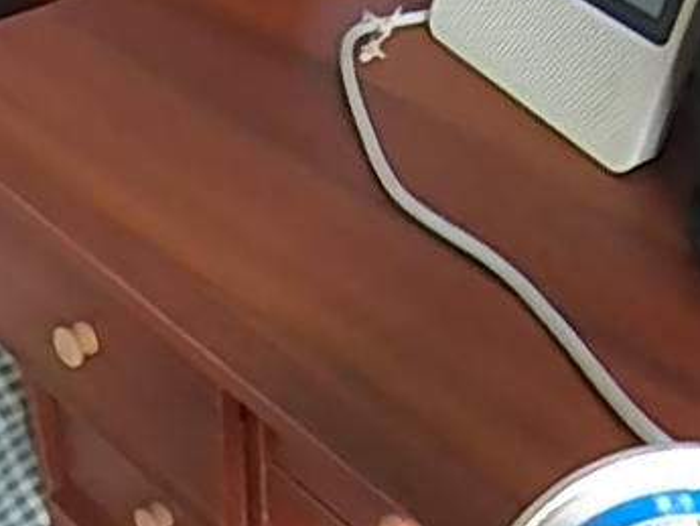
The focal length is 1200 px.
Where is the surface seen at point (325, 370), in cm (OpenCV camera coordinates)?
(-1.0, 4.4, 49.8)

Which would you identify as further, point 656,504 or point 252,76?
point 252,76

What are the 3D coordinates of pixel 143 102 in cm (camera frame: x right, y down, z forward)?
(-11.6, -9.0, 66.9)

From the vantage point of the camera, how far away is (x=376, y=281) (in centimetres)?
55.3

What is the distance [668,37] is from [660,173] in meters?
0.072

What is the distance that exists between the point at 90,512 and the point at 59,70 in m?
0.328

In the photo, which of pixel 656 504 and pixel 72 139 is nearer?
pixel 656 504

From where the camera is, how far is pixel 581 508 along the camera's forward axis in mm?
304

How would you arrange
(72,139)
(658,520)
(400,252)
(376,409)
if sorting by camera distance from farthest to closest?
1. (72,139)
2. (400,252)
3. (376,409)
4. (658,520)

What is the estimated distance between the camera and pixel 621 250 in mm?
559

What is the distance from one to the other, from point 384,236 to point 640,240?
0.395 ft

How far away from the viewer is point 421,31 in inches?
28.45

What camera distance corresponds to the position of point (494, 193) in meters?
0.598

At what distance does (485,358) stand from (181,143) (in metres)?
0.214

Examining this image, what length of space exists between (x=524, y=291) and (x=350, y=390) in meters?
0.100

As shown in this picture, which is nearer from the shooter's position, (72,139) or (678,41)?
(678,41)

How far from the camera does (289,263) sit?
0.563 meters

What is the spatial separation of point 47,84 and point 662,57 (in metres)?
0.338

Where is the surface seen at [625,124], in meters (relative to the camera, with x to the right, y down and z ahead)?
(0.138, -0.069, 0.596)

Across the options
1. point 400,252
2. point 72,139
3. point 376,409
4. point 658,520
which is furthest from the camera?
point 72,139

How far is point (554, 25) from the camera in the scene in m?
0.644

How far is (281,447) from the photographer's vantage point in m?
0.604

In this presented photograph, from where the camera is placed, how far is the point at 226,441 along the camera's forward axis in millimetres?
592
